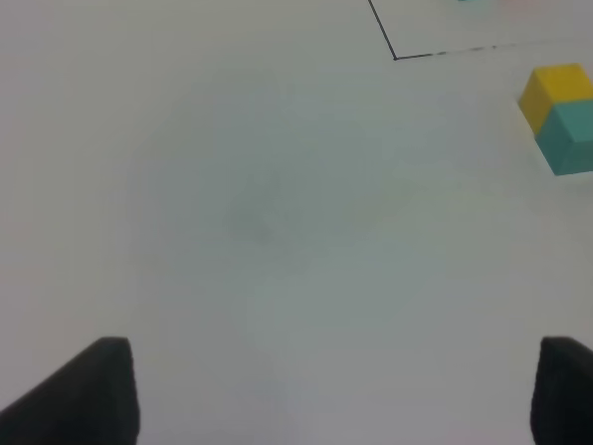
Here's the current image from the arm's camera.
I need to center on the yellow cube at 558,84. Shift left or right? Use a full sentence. From the hand's current position, the yellow cube at 558,84 is to the right.
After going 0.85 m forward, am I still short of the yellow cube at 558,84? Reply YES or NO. NO
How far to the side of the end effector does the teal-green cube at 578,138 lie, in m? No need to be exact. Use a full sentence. The off-center distance of the teal-green cube at 578,138 from the gripper centerline is 0.18 m right.
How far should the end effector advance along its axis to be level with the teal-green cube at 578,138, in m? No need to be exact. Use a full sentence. Only counting the approach direction, the teal-green cube at 578,138 is forward of the fingertip plane by 0.32 m.
